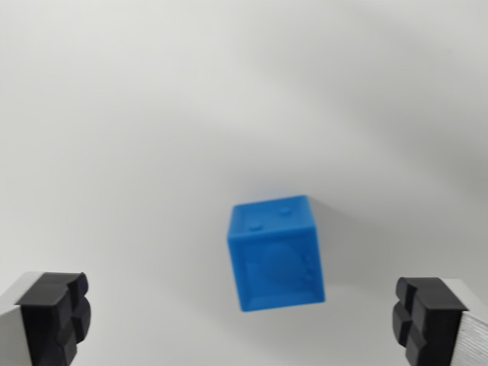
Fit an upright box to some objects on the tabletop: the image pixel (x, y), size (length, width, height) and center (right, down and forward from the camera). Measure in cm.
1. blue cube block: [273, 245], [5.4, 5.3, 5.2], [2.1, 4.4, 25.9] cm

